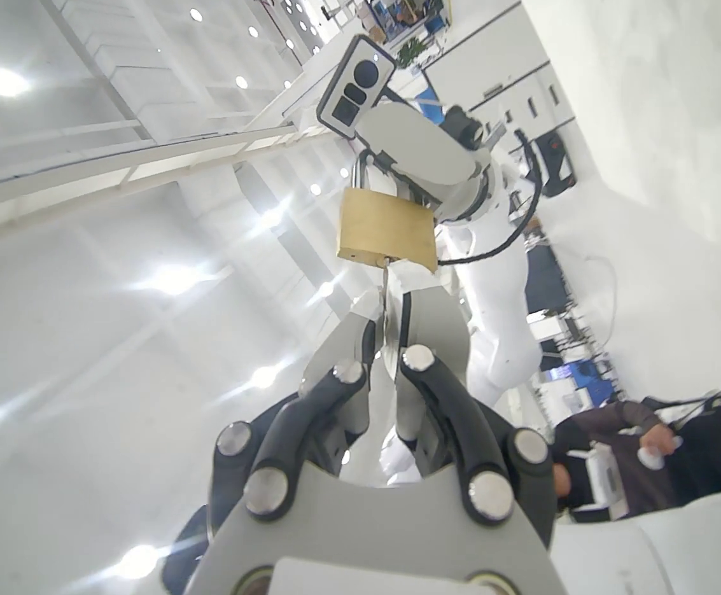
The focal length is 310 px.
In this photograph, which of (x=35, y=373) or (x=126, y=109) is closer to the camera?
(x=35, y=373)

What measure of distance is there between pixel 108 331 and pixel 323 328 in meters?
3.133

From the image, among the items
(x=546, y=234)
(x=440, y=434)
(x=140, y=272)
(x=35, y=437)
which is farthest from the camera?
(x=546, y=234)

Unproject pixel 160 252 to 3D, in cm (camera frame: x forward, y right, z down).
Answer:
(344.1, -231.3, -51.1)

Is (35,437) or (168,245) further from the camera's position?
(168,245)

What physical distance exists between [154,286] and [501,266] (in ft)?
12.157

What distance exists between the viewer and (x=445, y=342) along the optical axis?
0.109 meters

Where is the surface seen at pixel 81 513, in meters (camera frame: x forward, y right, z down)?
(2.183, -2.164, 1.676)

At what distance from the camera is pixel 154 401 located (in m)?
2.910

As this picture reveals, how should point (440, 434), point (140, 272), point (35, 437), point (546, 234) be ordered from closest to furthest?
point (440, 434), point (35, 437), point (140, 272), point (546, 234)

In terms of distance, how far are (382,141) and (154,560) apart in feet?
11.697

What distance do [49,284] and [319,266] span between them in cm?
369.9

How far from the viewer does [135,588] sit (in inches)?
86.40

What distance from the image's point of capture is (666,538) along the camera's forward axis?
1.052 feet

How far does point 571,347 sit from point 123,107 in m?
7.321

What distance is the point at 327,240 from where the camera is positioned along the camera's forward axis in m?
6.144

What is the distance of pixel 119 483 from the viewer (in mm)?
2438

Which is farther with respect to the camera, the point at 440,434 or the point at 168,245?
the point at 168,245

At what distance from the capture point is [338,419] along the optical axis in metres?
0.092

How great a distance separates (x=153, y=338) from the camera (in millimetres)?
3114

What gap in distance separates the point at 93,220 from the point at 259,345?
2.352 m

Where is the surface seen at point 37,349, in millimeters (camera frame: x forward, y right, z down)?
(2274, -2593, 419)

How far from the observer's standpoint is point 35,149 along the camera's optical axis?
2.618m
